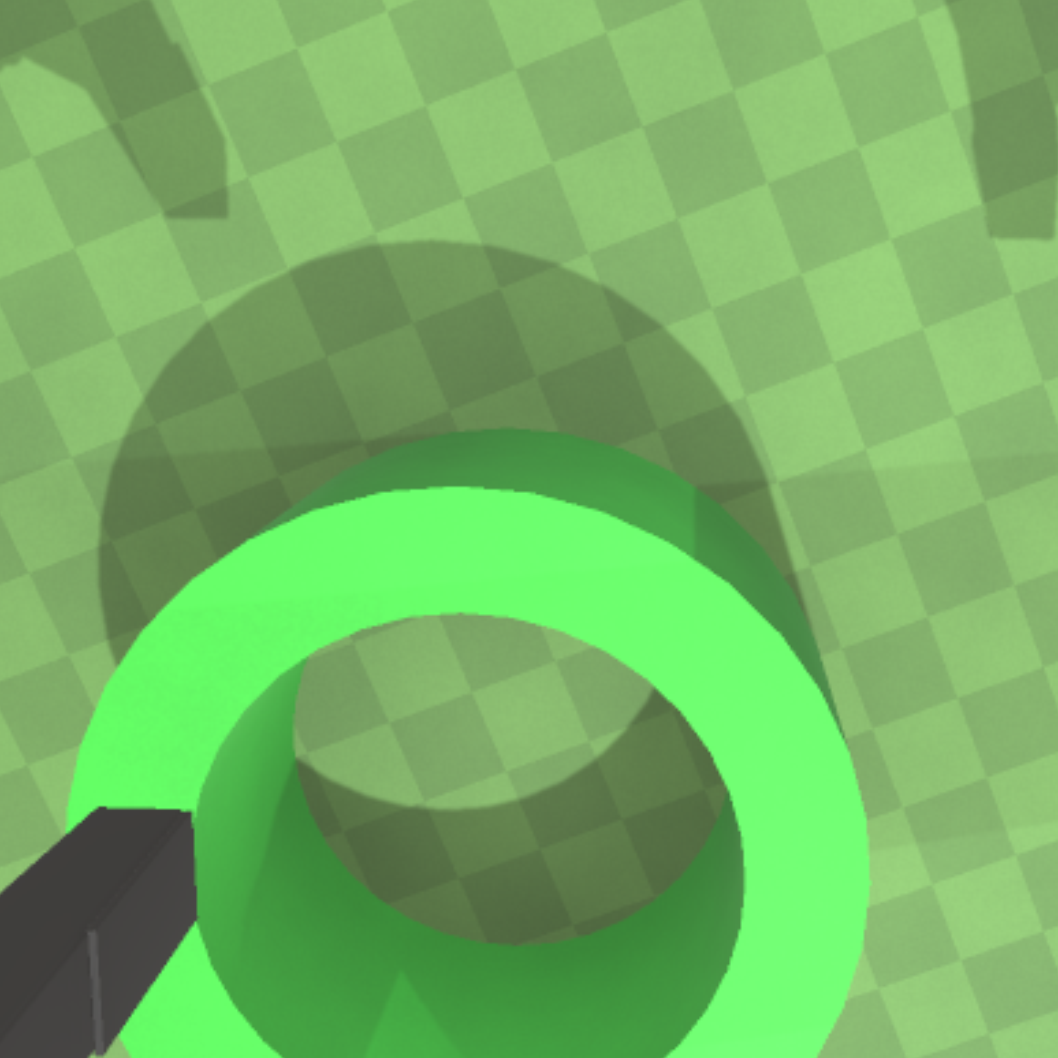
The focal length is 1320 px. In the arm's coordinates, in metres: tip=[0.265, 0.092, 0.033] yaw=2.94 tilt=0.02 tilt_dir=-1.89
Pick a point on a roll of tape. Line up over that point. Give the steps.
Roll of tape: pixel (422, 1015)
Where the gripper would land: (753, 683)
Gap right in the picture ≈ -0.049 m
Gap up in the picture ≈ -0.065 m
Picture right, in the arm's axes = (cos(yaw), sin(yaw)) = (cos(2.94), sin(2.94)) = (-0.980, 0.200)
Picture up, in the arm's axes = (-sin(yaw), cos(yaw)) = (-0.200, -0.980)
Move = gap right × picture right + gap up × picture up = -0.049 × (-0.980, 0.200) + (-0.065) × (-0.200, -0.980) = (0.061, 0.054) m
Goal = tip + move = (0.265, 0.092) + (0.061, 0.054) = (0.326, 0.146) m
Distance to move = √(0.061² + 0.054²) = 0.081 m
Lined up before the move (within 0.02 m)? 0.081 ≥ 0.02, so no
